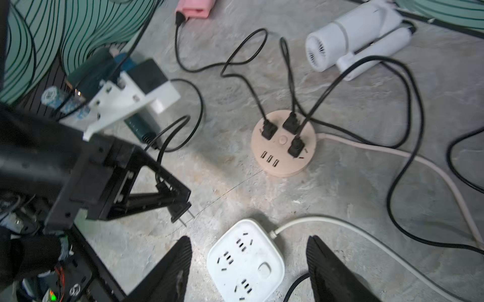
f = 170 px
TCP to the square white hub at pixel <244, 258> along tool axis (centimetres): 9.3
TCP to the black two-prong plug at pixel <269, 129> along tool axis (centimetres): 19.8
TCP correction for the square white hub at pixel <244, 258> (centimetres): left: 0.3, down: 15.6
